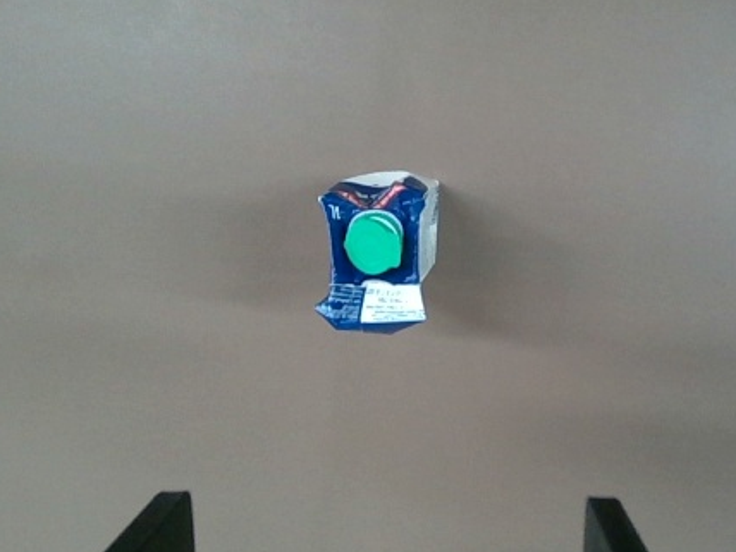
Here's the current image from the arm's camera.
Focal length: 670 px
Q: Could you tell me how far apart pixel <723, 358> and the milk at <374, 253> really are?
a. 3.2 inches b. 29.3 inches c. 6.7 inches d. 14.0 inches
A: d
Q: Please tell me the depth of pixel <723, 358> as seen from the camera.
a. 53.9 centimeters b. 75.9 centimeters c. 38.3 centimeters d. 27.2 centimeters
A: a
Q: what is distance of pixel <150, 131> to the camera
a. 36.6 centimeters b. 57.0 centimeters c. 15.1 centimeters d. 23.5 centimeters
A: b
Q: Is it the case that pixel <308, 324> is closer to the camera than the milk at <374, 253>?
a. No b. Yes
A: a
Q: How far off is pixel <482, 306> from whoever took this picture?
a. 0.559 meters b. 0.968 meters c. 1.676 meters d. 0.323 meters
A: a
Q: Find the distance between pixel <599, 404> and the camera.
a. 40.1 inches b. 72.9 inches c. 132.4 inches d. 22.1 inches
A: d
